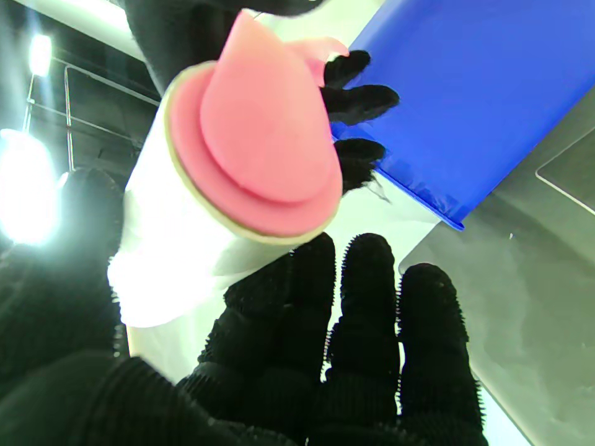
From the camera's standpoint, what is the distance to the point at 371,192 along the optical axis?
0.62m

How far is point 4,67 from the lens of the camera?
11.338 ft

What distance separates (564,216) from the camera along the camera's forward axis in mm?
431

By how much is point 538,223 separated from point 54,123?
4846mm

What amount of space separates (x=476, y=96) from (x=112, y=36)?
6.17 metres

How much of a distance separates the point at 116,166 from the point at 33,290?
501.5 centimetres

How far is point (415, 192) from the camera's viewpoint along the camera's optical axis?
388 mm

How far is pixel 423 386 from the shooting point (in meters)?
0.10

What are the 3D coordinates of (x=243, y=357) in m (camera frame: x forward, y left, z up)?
(0.110, 0.018, -0.044)

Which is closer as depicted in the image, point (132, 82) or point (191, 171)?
point (191, 171)

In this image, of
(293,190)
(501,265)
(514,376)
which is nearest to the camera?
(293,190)

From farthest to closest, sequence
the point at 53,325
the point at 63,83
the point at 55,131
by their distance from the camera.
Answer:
1. the point at 63,83
2. the point at 55,131
3. the point at 53,325

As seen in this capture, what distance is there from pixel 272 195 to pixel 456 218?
377mm

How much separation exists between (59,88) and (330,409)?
5.67 meters

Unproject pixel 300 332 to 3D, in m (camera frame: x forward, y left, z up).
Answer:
(0.119, -0.001, -0.039)

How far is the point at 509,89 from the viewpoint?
35.2cm

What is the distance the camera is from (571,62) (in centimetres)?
34.5

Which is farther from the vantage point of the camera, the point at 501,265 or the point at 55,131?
the point at 55,131

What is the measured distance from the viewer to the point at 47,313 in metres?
0.06

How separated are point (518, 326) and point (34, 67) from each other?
5.29m

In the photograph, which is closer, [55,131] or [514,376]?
[514,376]

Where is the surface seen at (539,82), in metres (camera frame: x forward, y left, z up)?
(0.351, -0.226, 0.132)

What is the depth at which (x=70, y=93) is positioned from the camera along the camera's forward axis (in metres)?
4.47
